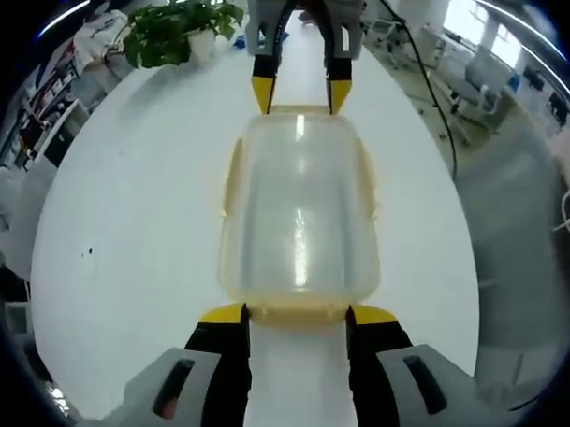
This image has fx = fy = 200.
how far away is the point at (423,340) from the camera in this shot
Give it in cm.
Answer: 14.4 centimeters.
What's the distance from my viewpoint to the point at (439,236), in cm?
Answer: 19.1 centimeters.
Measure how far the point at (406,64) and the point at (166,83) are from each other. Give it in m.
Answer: 3.136 meters.
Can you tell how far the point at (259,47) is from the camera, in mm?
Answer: 127 millimeters.
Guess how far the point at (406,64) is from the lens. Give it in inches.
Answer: 73.3 inches.
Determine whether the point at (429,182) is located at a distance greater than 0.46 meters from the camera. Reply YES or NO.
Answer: NO.
